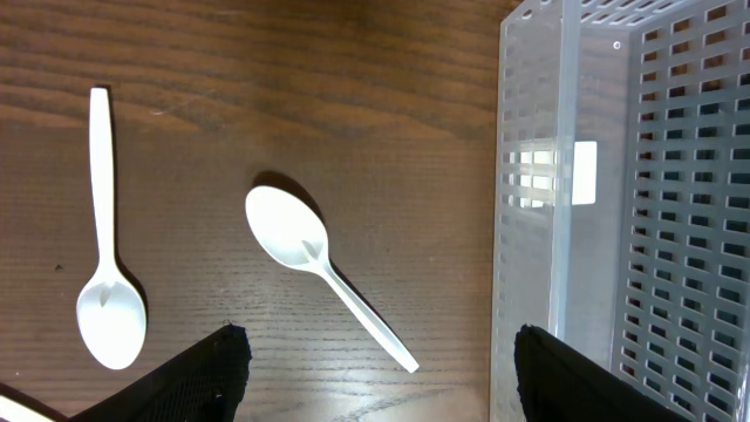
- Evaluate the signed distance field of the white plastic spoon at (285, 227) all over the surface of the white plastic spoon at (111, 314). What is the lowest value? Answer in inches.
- 3 inches
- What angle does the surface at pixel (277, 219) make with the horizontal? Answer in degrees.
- 4 deg
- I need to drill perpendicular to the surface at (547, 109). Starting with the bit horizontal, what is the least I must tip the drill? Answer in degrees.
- 7 deg
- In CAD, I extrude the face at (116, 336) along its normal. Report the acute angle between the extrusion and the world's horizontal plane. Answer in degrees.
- 87 deg
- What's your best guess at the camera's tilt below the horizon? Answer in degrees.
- 78 deg
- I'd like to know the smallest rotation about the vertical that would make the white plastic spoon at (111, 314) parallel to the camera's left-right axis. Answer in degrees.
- 85 deg
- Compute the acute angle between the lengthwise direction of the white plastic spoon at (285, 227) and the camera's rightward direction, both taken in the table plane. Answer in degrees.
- 47 deg
